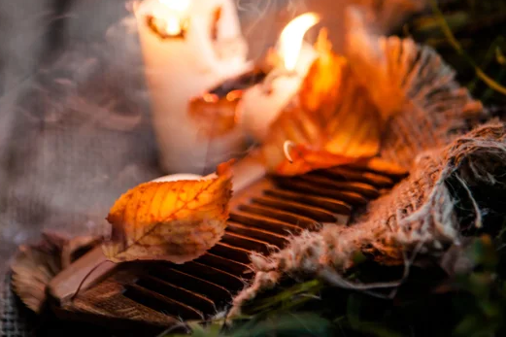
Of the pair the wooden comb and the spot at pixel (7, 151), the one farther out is the spot at pixel (7, 151).
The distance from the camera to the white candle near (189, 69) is 0.393 m.
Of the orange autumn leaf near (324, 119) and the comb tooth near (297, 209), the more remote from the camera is the orange autumn leaf.
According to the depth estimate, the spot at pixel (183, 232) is 0.318 m from the camera.
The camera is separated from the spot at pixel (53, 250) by 0.356 m.
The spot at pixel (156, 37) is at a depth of 0.387 m.
